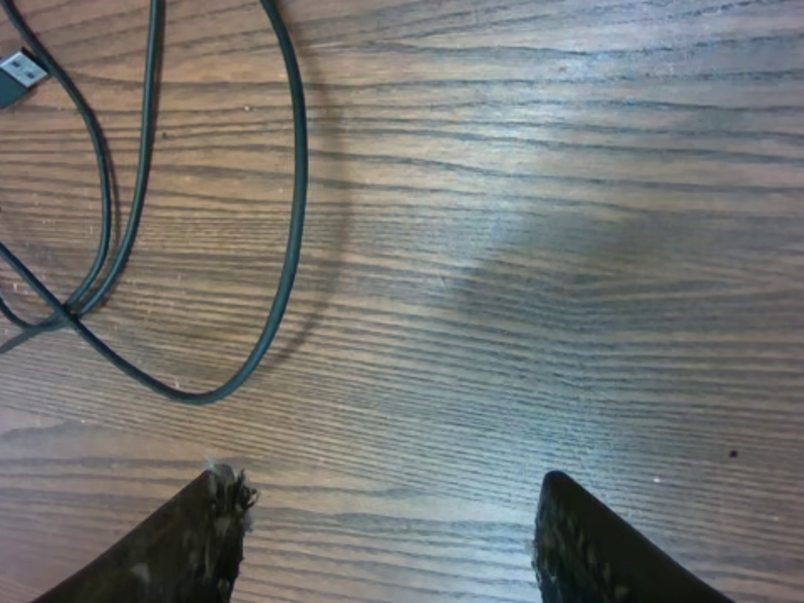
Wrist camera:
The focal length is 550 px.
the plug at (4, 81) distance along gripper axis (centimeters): 16
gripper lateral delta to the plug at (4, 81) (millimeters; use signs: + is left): +160
